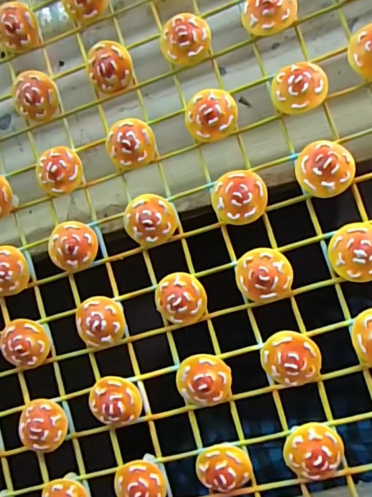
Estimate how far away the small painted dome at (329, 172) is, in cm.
16.0
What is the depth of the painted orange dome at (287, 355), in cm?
15.9
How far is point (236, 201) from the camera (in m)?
0.160
